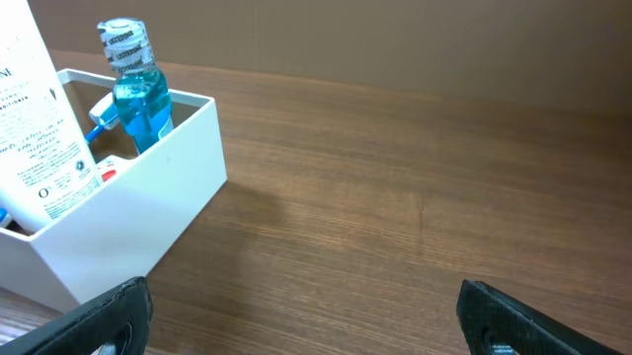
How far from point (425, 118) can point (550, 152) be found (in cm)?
18.0

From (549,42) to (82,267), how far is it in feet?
2.164

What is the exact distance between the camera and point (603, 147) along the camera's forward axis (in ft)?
1.554

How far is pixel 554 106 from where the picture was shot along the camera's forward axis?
0.558 meters

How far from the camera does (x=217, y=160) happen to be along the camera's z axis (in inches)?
13.24

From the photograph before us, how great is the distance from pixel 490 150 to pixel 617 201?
5.88 inches

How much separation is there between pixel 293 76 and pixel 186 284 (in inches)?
17.60

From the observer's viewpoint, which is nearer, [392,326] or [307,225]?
[392,326]

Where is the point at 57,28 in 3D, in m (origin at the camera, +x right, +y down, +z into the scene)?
(-0.507, -0.295, 0.631)

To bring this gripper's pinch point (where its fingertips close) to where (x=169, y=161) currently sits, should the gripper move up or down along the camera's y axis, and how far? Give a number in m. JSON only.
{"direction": "up", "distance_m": 0.047}

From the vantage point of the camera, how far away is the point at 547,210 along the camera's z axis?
0.359 metres

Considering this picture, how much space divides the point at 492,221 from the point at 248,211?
0.852 ft

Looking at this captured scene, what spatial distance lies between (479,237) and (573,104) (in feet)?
1.345

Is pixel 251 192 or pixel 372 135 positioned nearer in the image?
pixel 251 192

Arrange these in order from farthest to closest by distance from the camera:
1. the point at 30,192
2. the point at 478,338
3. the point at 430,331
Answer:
1. the point at 430,331
2. the point at 30,192
3. the point at 478,338

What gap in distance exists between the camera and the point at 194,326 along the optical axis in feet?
0.783

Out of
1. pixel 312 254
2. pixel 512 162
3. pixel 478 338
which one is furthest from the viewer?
pixel 512 162

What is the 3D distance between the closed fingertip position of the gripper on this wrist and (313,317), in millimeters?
172

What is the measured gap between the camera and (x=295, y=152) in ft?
1.372

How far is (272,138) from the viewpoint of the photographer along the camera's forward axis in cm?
44.0

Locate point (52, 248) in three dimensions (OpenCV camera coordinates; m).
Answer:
(-0.152, 0.042, 0.185)

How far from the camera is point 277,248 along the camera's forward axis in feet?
0.979

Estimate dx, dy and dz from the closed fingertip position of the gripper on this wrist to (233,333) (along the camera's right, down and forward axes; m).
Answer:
(-0.059, 0.082, 0.142)

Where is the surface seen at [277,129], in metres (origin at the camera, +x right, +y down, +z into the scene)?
(-0.050, -0.067, 0.459)

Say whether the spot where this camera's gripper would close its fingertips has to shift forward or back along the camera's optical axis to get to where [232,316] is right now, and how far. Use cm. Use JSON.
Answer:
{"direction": "forward", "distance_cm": 15.2}

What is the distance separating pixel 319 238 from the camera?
1.022 ft

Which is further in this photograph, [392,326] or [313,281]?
[313,281]
